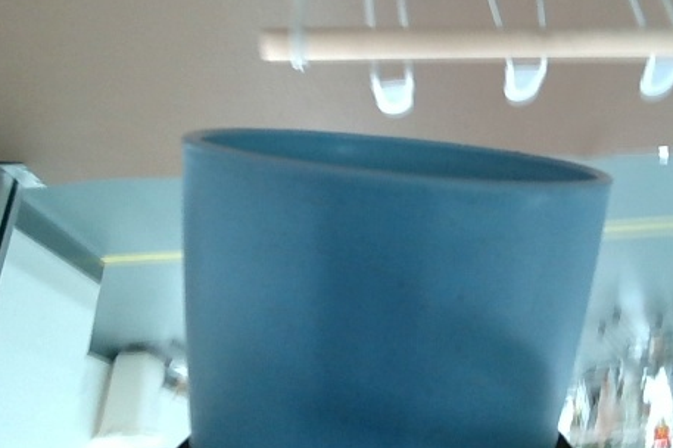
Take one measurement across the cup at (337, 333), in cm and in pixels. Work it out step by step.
Actual span ≈ 6.6 cm
Edges: (187, 333), (579, 333)
Span in pixels = 579 - 187 = 392 px
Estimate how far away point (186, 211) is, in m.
0.092
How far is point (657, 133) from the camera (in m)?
0.655
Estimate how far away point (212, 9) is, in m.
0.434
